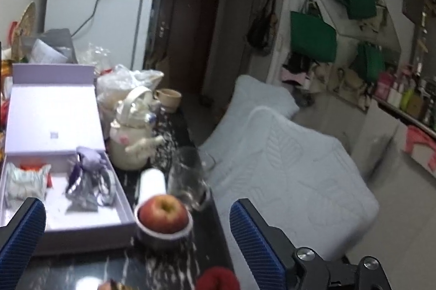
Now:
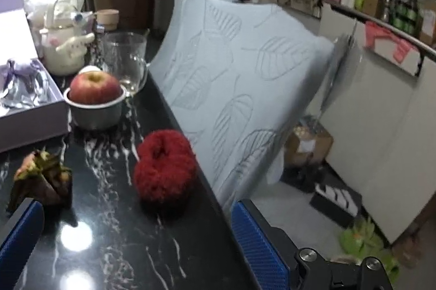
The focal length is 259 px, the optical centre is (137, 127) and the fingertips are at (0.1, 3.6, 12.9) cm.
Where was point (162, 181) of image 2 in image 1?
out of view
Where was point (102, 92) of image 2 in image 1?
[173, 225]
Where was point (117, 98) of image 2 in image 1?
[184, 229]
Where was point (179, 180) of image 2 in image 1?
out of view
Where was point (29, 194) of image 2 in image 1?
out of view
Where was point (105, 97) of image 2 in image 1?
[174, 229]
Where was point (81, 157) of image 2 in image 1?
[142, 276]
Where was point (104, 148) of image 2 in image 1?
[162, 270]
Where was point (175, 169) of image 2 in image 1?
out of view
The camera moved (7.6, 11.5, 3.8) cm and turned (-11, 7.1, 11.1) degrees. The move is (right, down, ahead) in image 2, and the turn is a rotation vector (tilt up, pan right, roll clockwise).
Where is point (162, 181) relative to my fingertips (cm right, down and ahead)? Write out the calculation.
Same point in image 1: out of view, so can't triangulate
Depth by eye ≈ 26.0 cm
Right of the camera ≈ 2.5 cm
Down from the camera ≈ 5.6 cm
Offset = (right, down, depth) - fingertips = (2.5, 5.6, 26.0) - (0.1, 3.6, 12.9) = (2.4, 2.0, 13.1) cm
If I closed now, would that point be between the fingertips? no
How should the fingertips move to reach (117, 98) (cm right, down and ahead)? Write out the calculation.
Same point in image 1: (184, 229)
Lens distortion: too large to triangulate
Depth by eye ≈ 37.6 cm
Right of the camera = (x - centre x) × depth / focal length = (117 - 137) × 37.6 / 259 = -2.9 cm
Down from the camera = (y - centre y) × depth / focal length = (98 - 127) × 37.6 / 259 = -4.2 cm
Offset = (right, down, depth) - fingertips = (-2.9, -4.2, 37.6) - (0.1, 3.6, 12.9) = (-3.0, -7.8, 24.7) cm
If I closed now, would that point be between the fingertips? no
